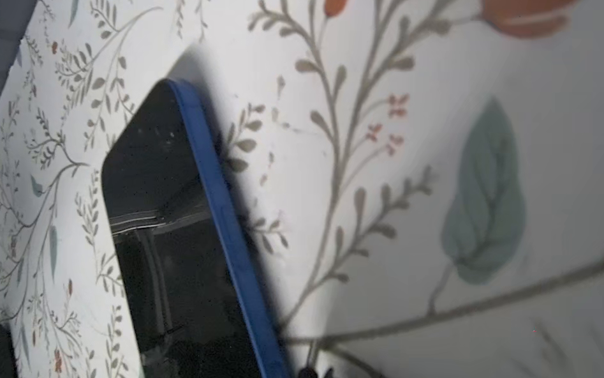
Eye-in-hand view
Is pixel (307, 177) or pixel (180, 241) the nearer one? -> pixel (307, 177)
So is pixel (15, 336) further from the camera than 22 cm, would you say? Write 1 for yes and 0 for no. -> 1
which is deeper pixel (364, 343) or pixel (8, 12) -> pixel (8, 12)
